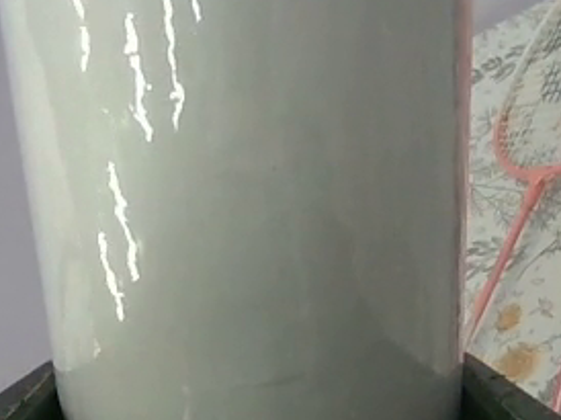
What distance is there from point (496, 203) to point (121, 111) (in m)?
0.559

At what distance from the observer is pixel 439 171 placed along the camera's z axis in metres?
0.100

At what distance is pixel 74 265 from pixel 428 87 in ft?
0.156

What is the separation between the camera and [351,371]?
0.315 feet

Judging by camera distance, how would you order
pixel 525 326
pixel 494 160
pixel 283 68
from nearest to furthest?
pixel 283 68
pixel 525 326
pixel 494 160

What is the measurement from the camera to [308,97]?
3.40 inches

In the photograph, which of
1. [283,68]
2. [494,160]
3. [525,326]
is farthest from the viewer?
[494,160]

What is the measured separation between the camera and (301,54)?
0.085 meters

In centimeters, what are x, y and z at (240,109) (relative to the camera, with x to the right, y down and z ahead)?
(-0.4, -1.0, 8.6)

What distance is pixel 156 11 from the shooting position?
0.277ft

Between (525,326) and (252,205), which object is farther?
(525,326)

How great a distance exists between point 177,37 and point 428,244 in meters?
0.040

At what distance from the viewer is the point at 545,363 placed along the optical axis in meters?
0.496

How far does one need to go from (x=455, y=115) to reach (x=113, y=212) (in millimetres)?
44

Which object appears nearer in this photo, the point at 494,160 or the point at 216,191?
the point at 216,191

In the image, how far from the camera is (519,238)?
57.6cm

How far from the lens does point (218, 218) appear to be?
0.290 feet

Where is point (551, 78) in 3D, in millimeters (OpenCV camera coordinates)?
(213, -102, 642)

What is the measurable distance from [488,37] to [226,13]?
0.715 m

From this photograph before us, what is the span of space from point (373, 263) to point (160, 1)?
0.123 ft

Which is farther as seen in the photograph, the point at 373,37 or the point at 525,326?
the point at 525,326

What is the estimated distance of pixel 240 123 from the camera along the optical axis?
86mm

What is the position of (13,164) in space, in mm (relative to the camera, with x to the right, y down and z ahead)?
(-278, -46, 835)
